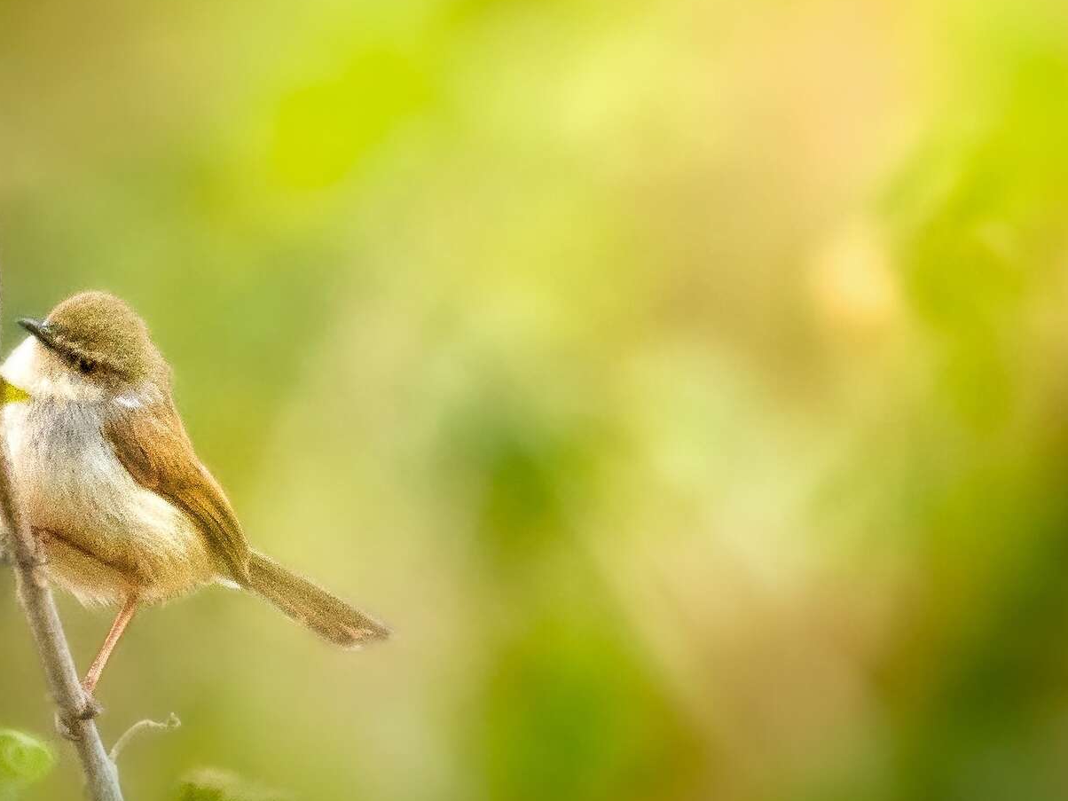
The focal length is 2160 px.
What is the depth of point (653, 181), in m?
0.63
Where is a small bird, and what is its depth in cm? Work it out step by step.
Location: (129, 481)
Endpoints: (20, 321), (348, 647)
Span in the image = sqrt((348 - 20)^2 + (647 - 321)^2) = 462 px
Actual span: about 11.2 cm
Depth = focal length * actual span / span in the image = 2160 * 11.2 / 462 = 52.4 cm
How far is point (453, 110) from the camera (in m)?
0.60
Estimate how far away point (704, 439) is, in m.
0.61
